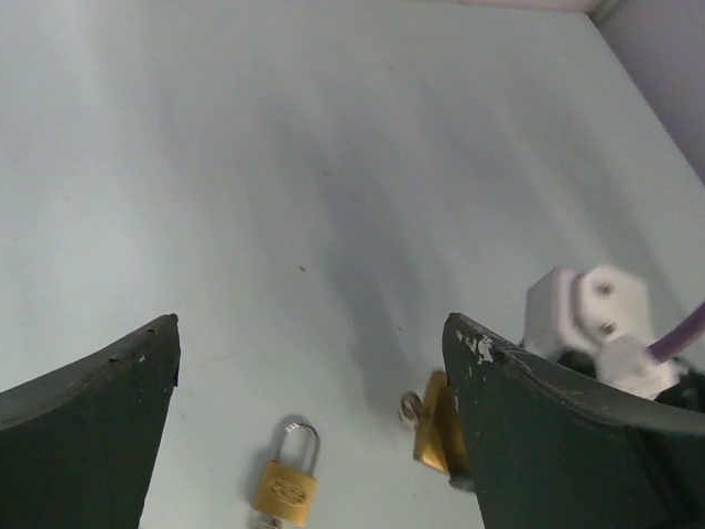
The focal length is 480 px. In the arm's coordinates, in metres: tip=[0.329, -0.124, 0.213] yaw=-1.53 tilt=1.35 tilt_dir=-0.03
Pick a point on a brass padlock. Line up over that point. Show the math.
Brass padlock: pixel (282, 500)
Where the gripper would land: (215, 422)
Offset right in the image ≈ 0.046 m
Offset up in the image ≈ -0.049 m
Image right, in the arm's axes = (cos(yaw), sin(yaw)) = (cos(-1.53), sin(-1.53)) = (0.041, -0.999)
Image up, in the arm's axes = (-sin(yaw), cos(yaw)) = (0.999, 0.041)
Move = offset right · image right + offset up · image up = 0.046 · (0.041, -0.999) + (-0.049) · (0.999, 0.041) = (-0.047, -0.048) m
New position = tip + move = (0.329, -0.124) + (-0.047, -0.048) = (0.282, -0.172) m
Distance to move = √((-0.047)² + (-0.048)²) = 0.067 m
Lined up before the move (within 0.02 m)? 0.067 ≥ 0.02, so no
